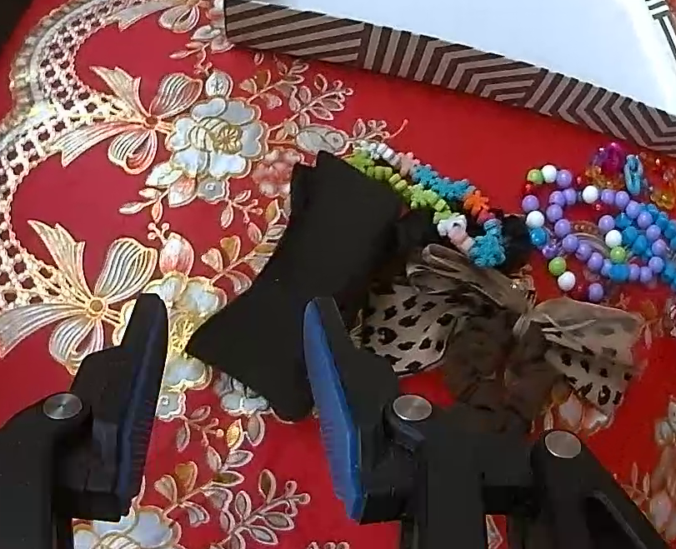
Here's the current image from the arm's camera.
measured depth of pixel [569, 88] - 25.8cm
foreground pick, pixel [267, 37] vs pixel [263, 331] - pixel [263, 331]
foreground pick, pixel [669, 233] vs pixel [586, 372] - pixel [586, 372]
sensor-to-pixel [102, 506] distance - 6.7cm
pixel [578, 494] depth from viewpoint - 6.8cm
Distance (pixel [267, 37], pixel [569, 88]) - 17.5cm
